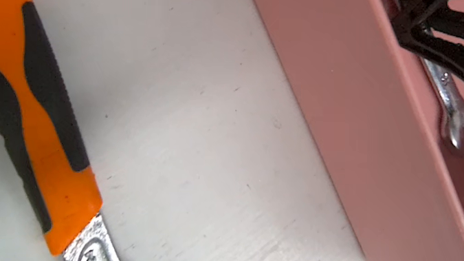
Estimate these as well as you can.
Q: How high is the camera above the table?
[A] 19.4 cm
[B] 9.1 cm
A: A
